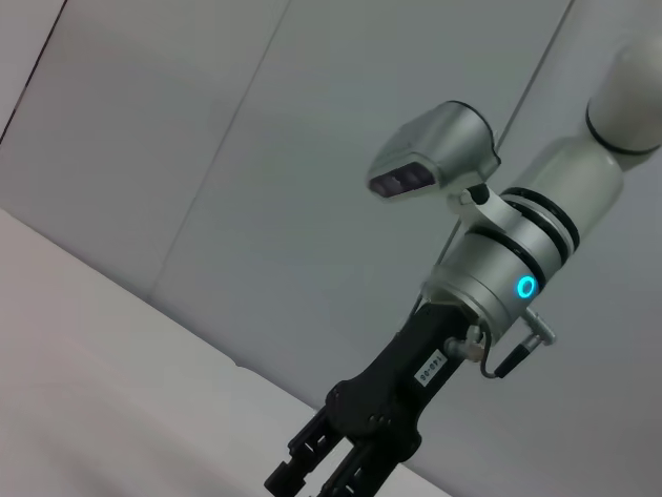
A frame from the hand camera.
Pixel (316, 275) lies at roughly 90.9 cm from the camera.
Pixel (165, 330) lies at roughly 89.5 cm from the camera.
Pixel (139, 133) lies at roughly 101.7 cm from the camera.
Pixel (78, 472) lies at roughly 45.7 cm from the camera.
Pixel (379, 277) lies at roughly 88.2 cm from the camera.
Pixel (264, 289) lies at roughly 93.1 cm from the camera.
